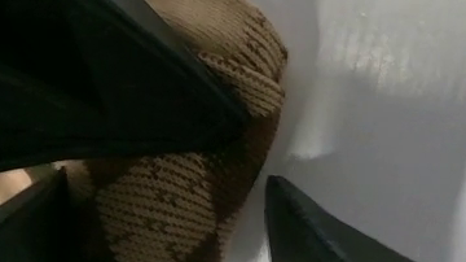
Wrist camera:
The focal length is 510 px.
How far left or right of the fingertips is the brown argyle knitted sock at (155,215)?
0.002 m left.

